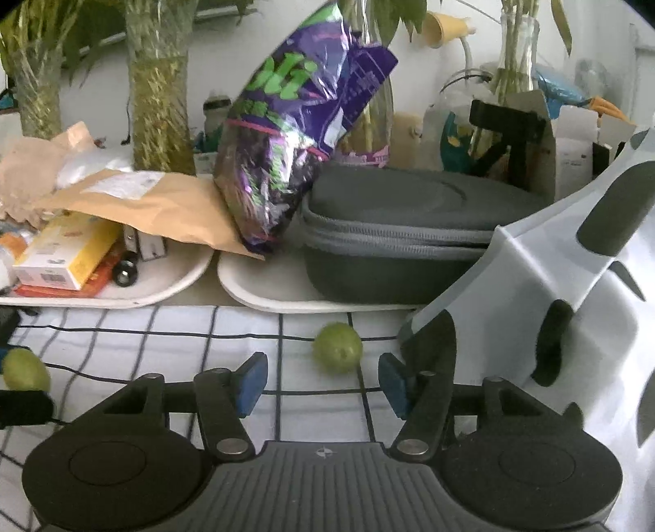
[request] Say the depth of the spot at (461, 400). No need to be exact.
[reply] That's 0.08 m.
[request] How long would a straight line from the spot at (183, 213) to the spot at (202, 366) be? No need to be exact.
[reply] It's about 0.12 m.
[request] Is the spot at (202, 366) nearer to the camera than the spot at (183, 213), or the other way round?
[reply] The closer one is the spot at (202, 366).
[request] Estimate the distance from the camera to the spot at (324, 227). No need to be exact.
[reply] I'd say 0.17 m.
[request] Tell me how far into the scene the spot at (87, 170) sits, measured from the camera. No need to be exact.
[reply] I'd say 0.27 m.
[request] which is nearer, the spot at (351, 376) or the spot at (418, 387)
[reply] The spot at (418, 387), by the look of it.
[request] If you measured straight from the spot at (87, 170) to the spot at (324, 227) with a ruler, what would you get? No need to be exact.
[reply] Just about 0.32 m.
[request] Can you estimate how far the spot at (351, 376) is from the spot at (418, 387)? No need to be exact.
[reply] The distance is about 0.09 m.
